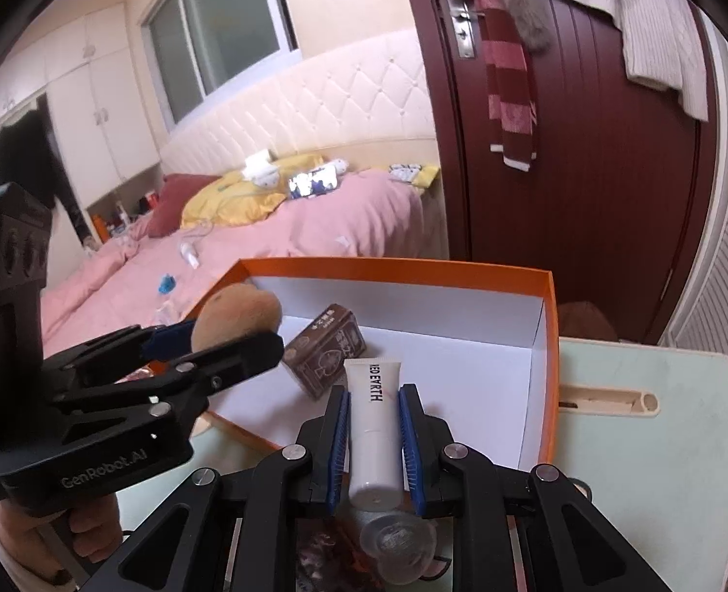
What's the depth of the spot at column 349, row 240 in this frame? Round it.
About 57 cm.
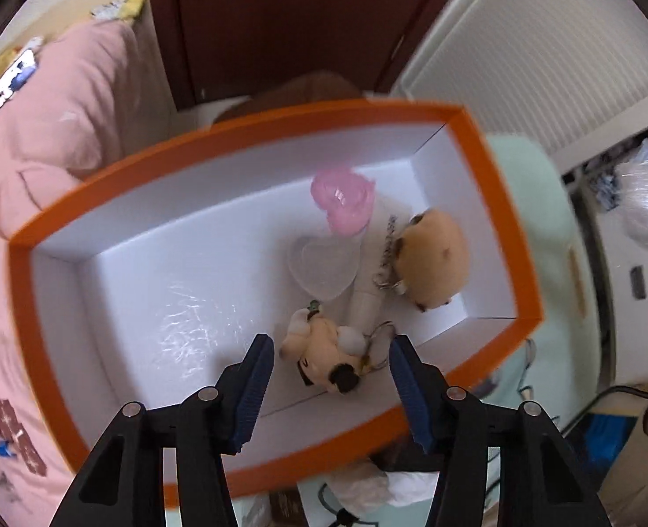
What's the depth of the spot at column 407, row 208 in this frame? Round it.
About 17 cm.
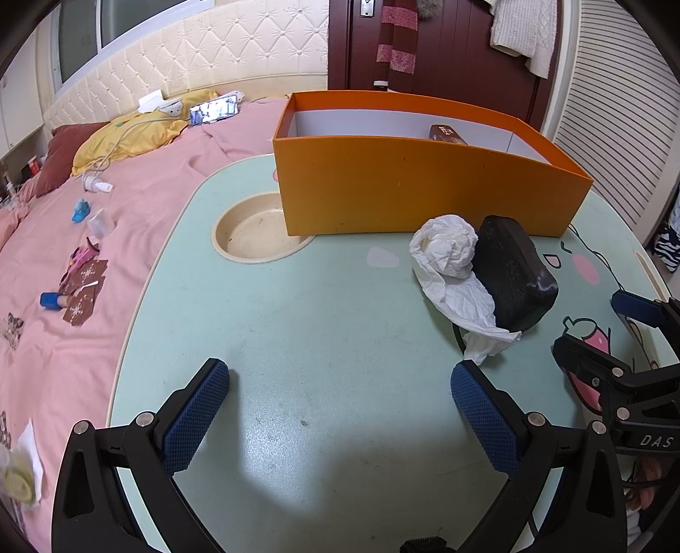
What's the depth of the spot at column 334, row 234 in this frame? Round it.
About 17 cm.
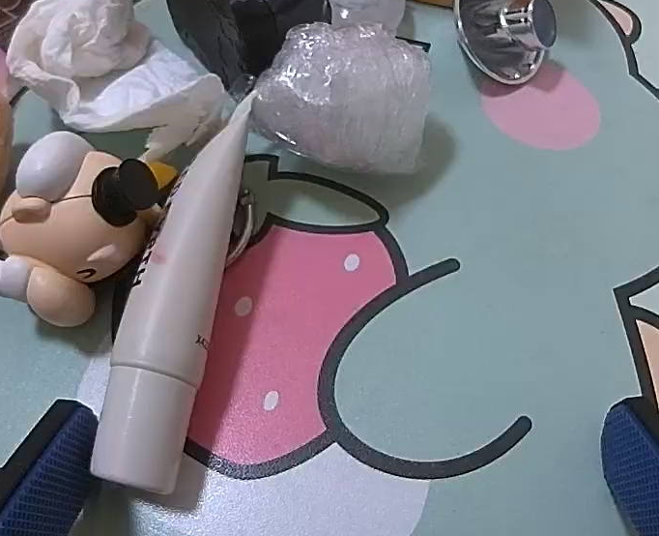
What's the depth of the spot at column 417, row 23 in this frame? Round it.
About 18 cm.
